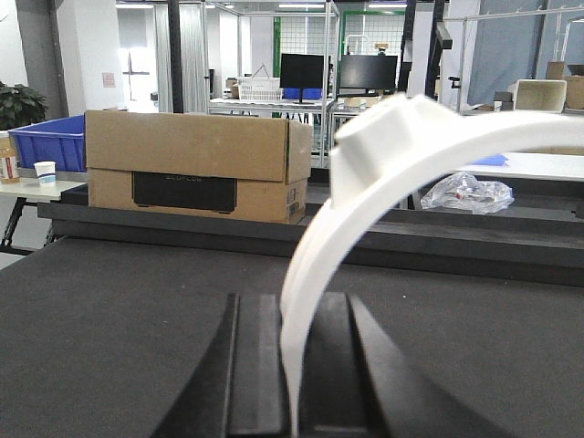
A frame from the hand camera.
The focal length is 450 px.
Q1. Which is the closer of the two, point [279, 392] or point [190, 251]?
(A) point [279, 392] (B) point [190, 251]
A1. (A) point [279, 392]

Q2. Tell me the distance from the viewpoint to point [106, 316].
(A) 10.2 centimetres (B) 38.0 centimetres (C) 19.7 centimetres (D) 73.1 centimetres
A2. (D) 73.1 centimetres

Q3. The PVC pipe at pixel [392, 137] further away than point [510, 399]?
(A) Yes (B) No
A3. (B) No

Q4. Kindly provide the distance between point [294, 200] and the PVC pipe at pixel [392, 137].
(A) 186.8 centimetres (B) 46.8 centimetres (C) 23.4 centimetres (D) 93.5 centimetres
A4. (D) 93.5 centimetres

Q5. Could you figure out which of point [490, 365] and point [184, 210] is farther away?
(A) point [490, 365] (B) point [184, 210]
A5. (B) point [184, 210]

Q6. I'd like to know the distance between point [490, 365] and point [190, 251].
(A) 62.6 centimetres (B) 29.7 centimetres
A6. (A) 62.6 centimetres

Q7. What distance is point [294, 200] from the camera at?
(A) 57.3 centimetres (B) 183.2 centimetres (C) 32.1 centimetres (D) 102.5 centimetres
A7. (D) 102.5 centimetres

